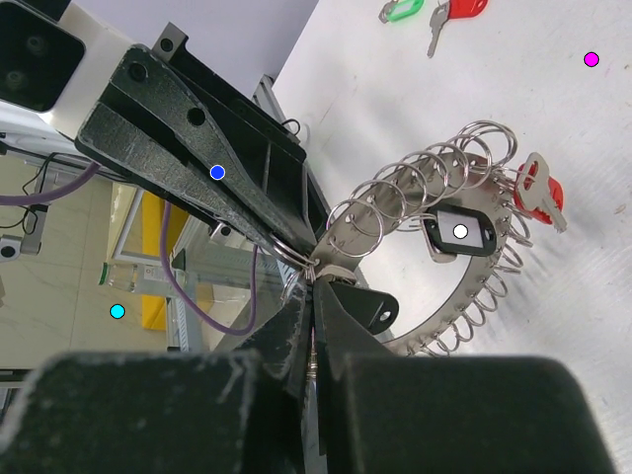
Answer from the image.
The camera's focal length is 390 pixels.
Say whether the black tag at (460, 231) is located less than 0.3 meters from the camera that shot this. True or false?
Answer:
true
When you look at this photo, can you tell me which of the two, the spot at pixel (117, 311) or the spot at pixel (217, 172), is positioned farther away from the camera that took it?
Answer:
the spot at pixel (117, 311)
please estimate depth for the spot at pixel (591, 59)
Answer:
about 0.25 meters
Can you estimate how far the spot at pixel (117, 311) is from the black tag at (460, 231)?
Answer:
about 2.75 meters
